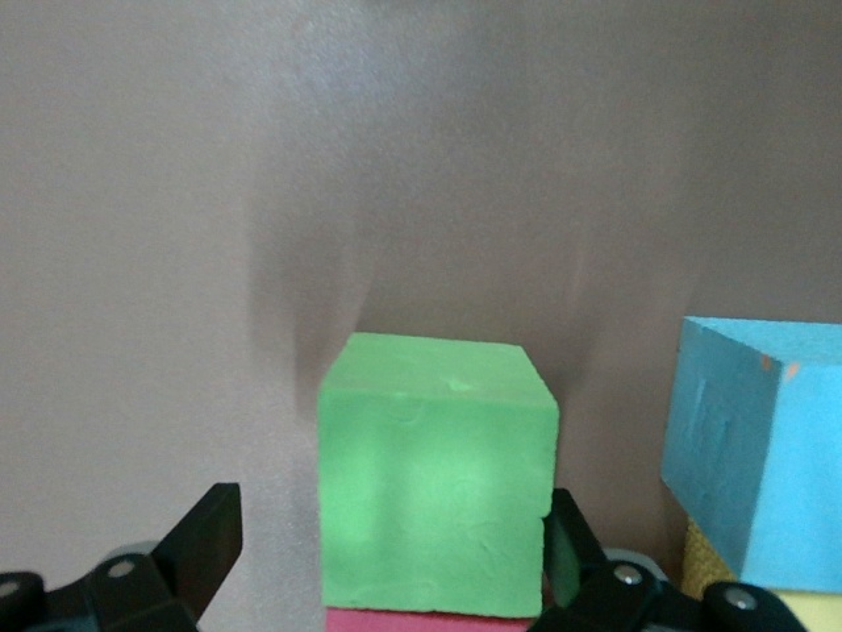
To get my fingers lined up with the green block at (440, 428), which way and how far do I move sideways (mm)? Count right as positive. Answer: +14
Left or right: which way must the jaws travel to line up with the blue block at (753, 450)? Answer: right
